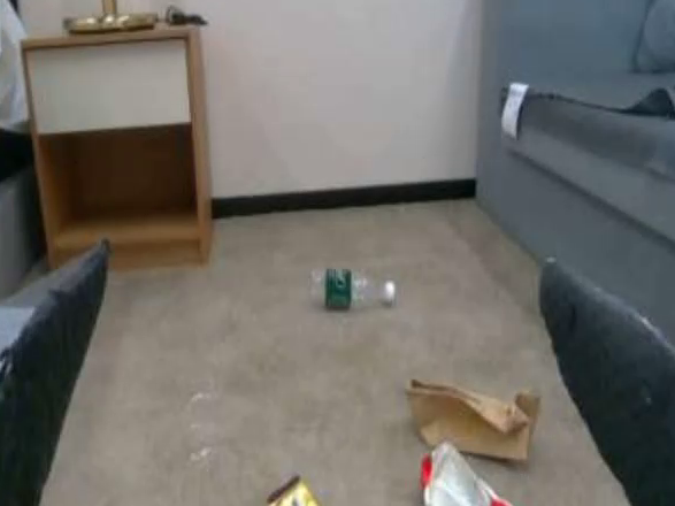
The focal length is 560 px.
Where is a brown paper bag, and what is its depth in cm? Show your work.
Position in the image: (485, 426)
Endpoints: (412, 414), (533, 428)
Apparent size = √((533 - 412)² + (428 - 414)²) = 122 px
True size ≈ 16.8 cm
Distance from the camera = focal length × true size / apparent size = 560 × 16.8 / 122 = 77.1 cm
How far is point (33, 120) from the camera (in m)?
1.34
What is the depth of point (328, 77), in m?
1.69
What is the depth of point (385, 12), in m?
1.65
